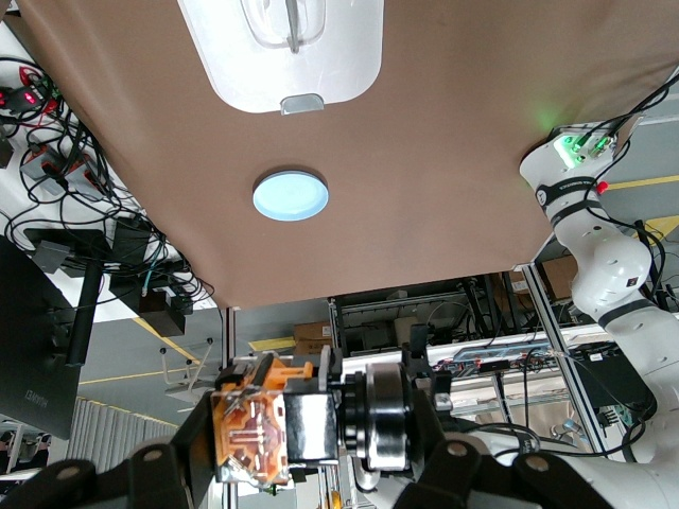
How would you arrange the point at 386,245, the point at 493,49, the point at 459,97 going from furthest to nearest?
the point at 386,245, the point at 459,97, the point at 493,49

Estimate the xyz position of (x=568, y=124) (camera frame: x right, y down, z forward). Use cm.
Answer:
(52.5, -30.6, 94.5)

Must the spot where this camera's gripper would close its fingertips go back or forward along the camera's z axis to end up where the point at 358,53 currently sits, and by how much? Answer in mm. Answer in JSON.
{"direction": "forward", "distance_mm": 389}

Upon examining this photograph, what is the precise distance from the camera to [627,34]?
2.484 ft

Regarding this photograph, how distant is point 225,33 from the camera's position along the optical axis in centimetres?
50.6

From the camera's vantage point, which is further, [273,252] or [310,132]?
[273,252]

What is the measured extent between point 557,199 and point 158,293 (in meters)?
1.168

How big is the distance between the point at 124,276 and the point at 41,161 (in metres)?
0.482

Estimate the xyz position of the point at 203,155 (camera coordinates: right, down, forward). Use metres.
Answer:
(-0.298, -0.217, 0.879)

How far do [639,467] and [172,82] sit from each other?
3.203 ft

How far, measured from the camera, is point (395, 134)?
0.899 m

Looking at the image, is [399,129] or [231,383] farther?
[399,129]

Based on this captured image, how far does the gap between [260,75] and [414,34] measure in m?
0.306

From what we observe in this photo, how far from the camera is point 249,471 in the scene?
132mm

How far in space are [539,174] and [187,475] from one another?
1.040 m

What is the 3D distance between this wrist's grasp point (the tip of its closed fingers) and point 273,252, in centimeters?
112.7

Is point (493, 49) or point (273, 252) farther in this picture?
point (273, 252)

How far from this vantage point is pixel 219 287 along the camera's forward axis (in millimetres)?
1423

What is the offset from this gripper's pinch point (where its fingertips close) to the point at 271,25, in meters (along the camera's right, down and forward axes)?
(-0.077, -0.346, 0.343)

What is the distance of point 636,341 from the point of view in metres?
0.737

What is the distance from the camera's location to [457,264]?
4.950 ft

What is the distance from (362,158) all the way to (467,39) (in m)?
0.329

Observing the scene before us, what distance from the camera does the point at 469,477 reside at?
0.323 ft

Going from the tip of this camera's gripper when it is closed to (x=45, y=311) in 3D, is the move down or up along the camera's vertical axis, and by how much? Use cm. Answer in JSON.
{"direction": "down", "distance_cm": 7.6}

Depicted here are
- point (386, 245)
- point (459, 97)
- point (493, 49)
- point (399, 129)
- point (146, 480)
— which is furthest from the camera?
point (386, 245)

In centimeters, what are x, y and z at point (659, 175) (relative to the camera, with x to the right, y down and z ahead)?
(197.1, -50.1, 252.2)

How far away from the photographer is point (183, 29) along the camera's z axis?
2.104 ft
